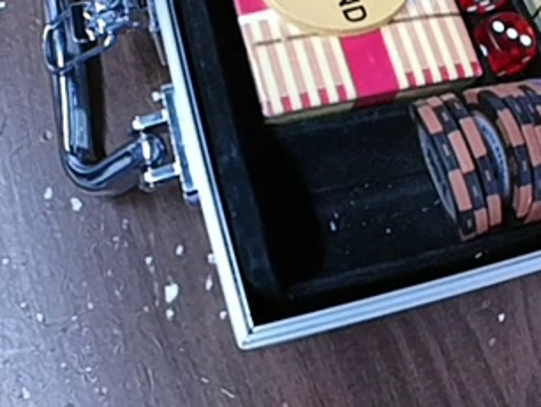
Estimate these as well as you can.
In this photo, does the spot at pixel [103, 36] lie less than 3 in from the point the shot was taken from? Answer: no
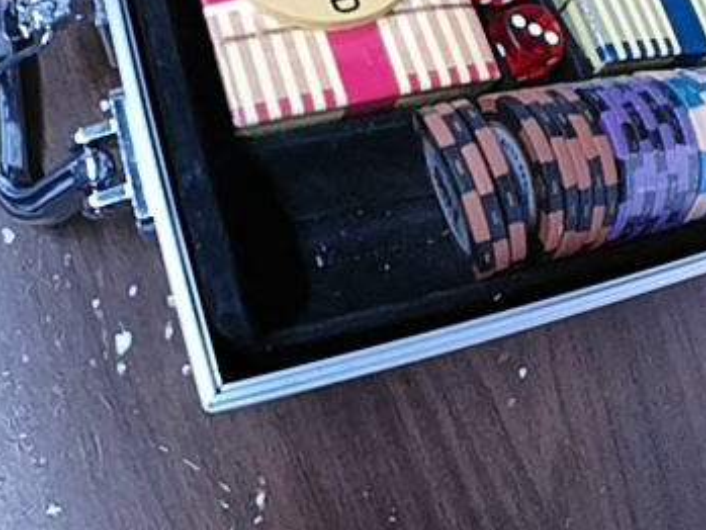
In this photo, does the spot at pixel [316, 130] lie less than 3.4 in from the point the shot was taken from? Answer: no
